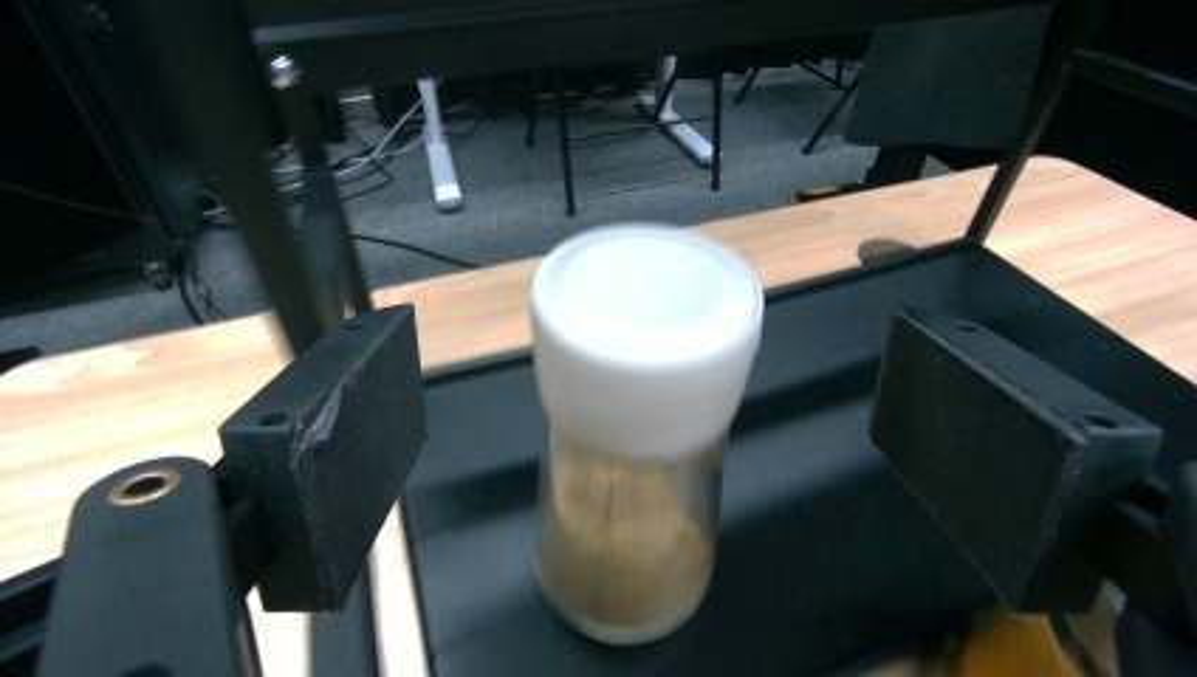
[INFO] the white lid at (645, 291) width, estimated: 50 mm.
[INFO] camera depth of the white lid at (645, 291): 142 mm.
